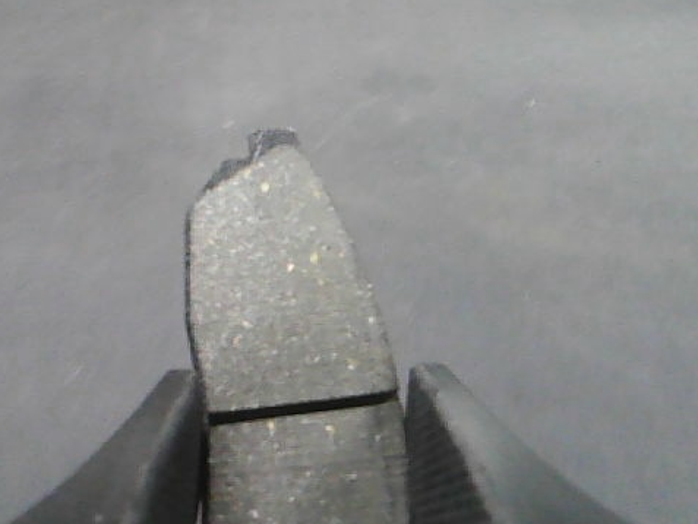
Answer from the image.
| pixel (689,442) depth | 17 inches |
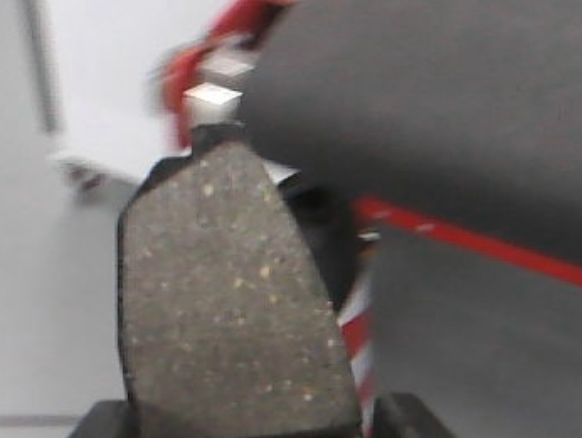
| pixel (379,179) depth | 27 inches |
